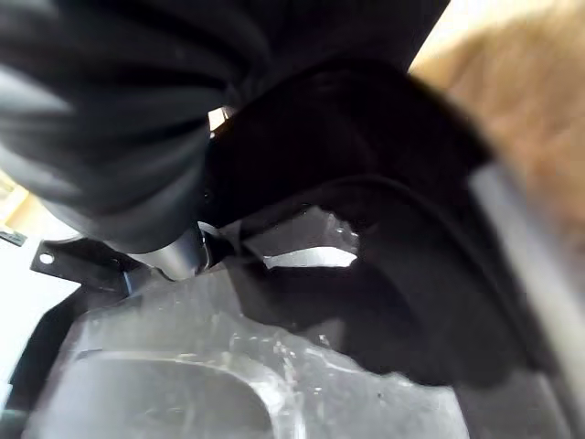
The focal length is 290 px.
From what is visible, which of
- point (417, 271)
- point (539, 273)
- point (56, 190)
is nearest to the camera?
point (56, 190)

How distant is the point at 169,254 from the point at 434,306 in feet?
0.331

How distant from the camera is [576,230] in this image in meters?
0.100

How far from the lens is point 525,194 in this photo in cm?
10.2

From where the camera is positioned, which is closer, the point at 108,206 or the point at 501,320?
the point at 108,206

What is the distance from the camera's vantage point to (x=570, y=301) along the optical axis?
8.7cm

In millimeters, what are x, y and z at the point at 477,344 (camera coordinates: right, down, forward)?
(70, 39, 102)

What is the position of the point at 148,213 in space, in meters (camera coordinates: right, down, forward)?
(-0.036, -0.005, 0.080)

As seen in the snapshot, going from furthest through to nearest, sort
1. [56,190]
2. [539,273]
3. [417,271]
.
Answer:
[417,271], [539,273], [56,190]

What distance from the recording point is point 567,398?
0.084 meters

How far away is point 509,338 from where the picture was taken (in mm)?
98

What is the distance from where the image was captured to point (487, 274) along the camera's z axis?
4.17 inches

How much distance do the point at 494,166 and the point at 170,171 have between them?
0.373 feet

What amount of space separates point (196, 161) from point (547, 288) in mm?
115

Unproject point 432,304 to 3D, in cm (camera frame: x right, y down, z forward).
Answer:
(6.0, 2.7, 11.3)

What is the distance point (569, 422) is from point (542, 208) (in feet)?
0.223

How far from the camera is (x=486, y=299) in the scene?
0.345 feet

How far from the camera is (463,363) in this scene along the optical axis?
4.05 inches

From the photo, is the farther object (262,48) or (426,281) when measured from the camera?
(426,281)

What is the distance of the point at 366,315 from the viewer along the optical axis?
0.376 feet

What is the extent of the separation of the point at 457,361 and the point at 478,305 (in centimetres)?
2.2

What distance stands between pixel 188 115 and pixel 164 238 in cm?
4.1

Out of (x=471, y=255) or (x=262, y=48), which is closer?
(x=262, y=48)
